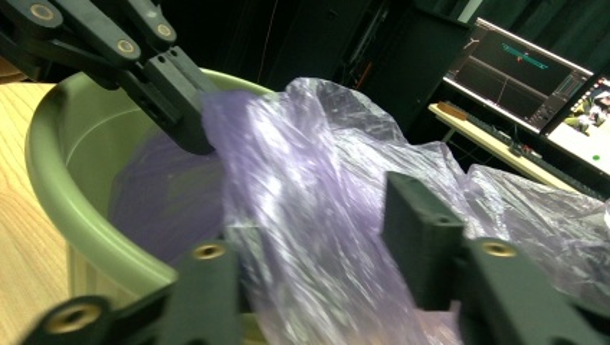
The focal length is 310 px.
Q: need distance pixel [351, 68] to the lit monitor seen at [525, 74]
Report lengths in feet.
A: Somewhere around 3.2 feet.
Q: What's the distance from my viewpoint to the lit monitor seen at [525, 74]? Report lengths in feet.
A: I'd say 5.2 feet.
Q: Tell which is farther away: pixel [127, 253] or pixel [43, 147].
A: Probably pixel [43, 147].
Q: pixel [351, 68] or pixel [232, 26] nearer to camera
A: Going with pixel [232, 26].
